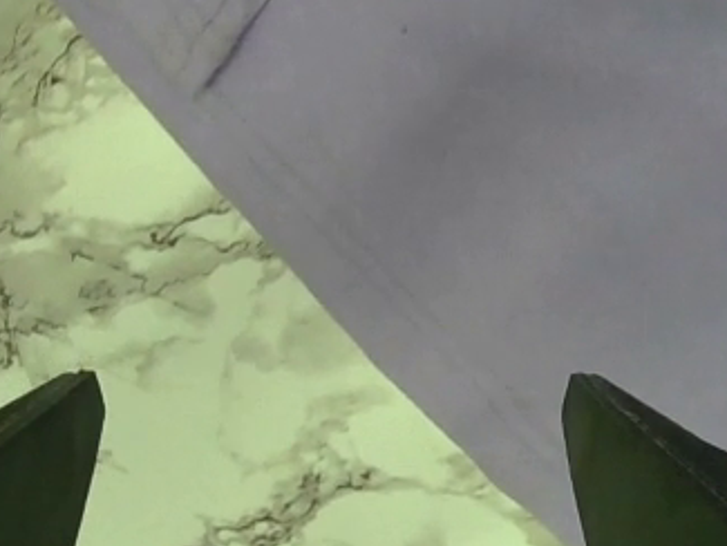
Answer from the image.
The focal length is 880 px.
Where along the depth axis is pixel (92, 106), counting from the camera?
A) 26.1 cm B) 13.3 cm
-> A
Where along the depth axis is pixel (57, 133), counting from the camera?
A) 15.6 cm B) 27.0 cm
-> B
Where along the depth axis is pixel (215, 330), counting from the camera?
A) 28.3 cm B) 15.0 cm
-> A
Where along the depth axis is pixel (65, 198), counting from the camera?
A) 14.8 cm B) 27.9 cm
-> B
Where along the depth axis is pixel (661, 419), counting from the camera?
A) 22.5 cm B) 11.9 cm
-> B
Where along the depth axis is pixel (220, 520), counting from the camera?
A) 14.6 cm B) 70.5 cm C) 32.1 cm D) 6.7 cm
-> C
